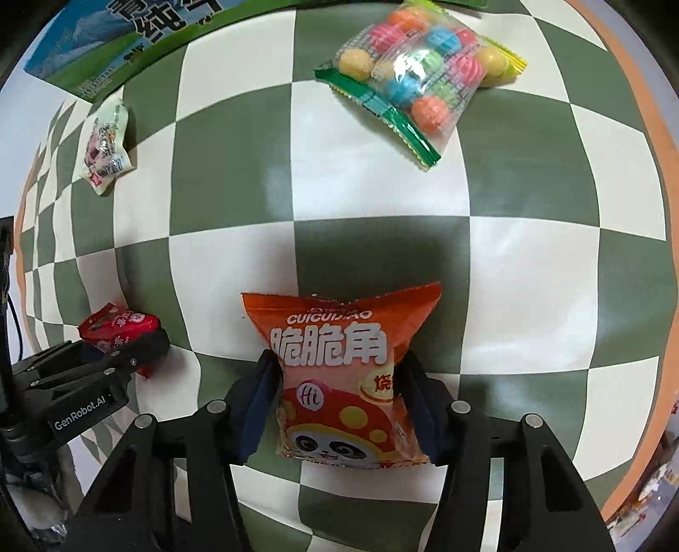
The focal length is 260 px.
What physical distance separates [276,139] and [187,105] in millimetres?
72

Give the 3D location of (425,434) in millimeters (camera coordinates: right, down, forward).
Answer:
(28, 48, 73)

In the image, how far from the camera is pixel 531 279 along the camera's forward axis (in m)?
0.091

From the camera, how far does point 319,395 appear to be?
90 mm

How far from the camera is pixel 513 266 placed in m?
0.093

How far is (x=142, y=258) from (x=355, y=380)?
0.482ft

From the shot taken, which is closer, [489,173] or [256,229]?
[489,173]

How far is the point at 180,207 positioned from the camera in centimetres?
11.8

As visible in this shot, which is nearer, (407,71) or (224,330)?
(407,71)

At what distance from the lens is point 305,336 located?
0.328 feet

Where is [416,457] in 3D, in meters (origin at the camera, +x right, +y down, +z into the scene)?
(0.034, 0.074, 0.094)

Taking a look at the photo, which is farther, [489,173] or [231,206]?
[231,206]

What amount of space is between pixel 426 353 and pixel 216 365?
0.116 meters

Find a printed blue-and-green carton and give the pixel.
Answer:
(127, 38)

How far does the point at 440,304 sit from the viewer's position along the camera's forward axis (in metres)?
0.104

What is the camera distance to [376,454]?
0.089 m

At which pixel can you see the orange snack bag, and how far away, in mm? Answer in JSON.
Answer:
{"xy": [343, 377], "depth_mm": 89}

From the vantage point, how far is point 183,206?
11.8 cm
